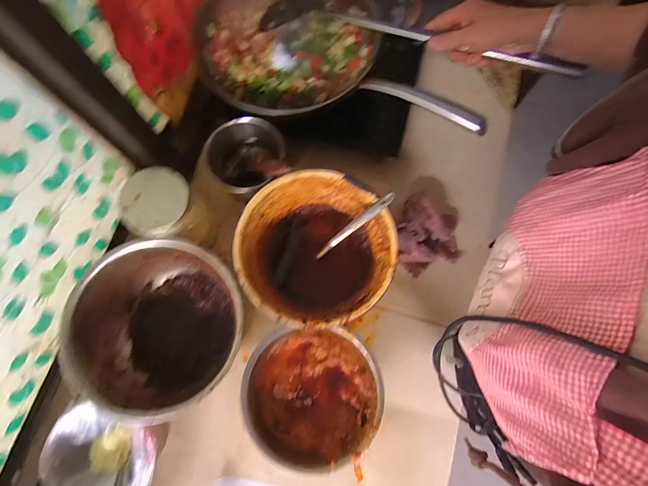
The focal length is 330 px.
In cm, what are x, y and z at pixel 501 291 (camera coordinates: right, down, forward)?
(18.1, 4.9, 33.9)

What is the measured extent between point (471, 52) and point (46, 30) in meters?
0.530

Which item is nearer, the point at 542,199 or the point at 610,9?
the point at 542,199

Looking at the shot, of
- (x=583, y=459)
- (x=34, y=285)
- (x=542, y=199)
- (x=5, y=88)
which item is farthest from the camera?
(x=34, y=285)

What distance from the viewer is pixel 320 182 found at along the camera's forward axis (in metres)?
0.562

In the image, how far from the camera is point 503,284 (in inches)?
13.44

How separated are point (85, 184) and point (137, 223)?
0.359ft

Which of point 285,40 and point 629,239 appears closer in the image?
point 629,239

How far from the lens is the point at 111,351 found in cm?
55.0

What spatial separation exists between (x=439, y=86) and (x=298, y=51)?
1.032 ft

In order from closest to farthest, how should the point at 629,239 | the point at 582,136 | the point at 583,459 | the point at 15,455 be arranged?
the point at 583,459, the point at 629,239, the point at 582,136, the point at 15,455

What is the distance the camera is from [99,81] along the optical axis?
42.1 centimetres

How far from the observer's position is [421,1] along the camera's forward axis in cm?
72.4

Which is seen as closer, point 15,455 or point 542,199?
point 542,199

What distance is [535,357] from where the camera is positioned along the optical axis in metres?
0.262

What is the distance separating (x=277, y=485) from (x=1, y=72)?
65.8cm

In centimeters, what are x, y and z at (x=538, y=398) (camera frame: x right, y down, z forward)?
(16.2, 11.7, 25.1)

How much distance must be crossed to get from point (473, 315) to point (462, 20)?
422mm

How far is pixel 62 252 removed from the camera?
497 mm

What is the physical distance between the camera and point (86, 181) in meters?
0.508

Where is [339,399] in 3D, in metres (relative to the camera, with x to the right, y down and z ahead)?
(0.025, 0.253, 0.540)

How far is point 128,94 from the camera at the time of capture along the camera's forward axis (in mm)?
535

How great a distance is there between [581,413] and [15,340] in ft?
2.113
